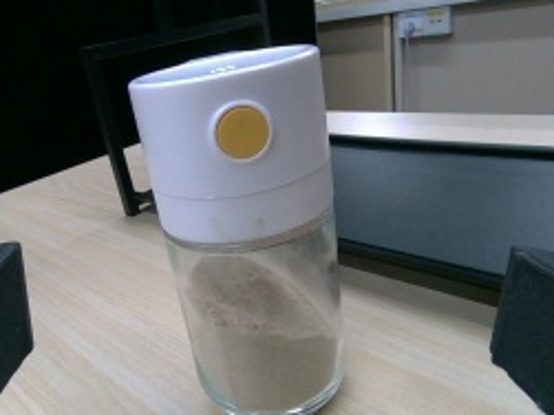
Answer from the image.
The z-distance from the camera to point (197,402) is 8.5 in.
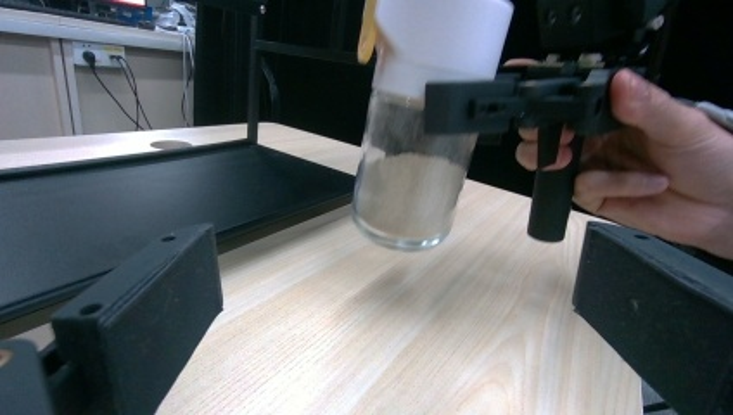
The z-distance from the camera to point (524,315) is 10.2 in.
